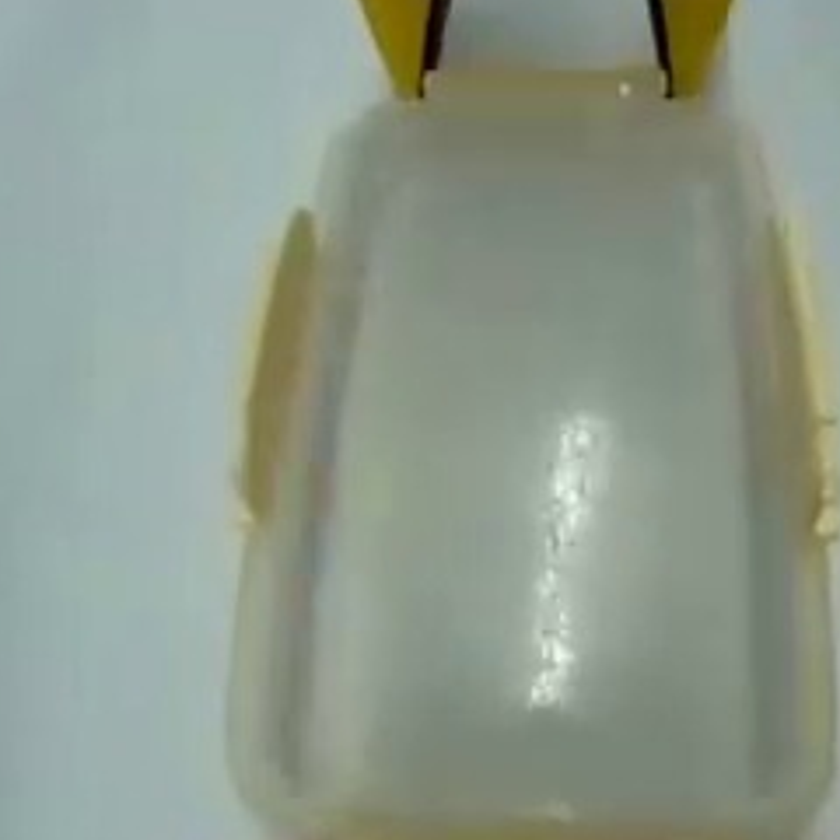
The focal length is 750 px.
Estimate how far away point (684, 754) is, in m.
0.127
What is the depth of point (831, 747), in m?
0.134
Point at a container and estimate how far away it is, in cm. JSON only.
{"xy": [530, 642], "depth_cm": 13.5}
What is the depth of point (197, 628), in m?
0.150
